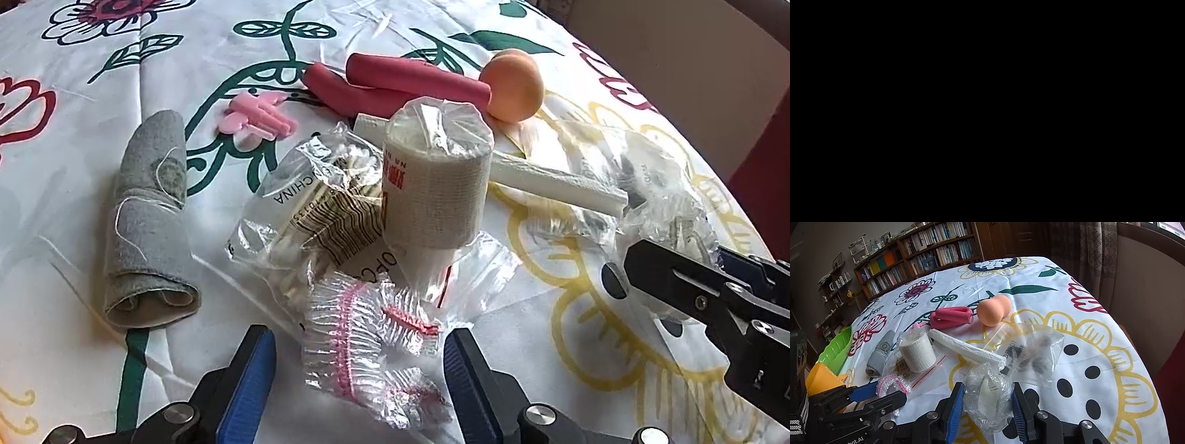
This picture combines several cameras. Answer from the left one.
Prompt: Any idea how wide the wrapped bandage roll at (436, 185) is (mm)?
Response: Around 34 mm.

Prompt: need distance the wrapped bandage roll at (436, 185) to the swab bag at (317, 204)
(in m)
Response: Around 0.044 m.

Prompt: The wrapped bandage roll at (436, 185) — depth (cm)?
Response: Around 12.3 cm.

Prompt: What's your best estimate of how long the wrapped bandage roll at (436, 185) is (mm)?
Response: Around 67 mm.

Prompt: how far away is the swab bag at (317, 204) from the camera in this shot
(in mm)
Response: Around 144 mm.

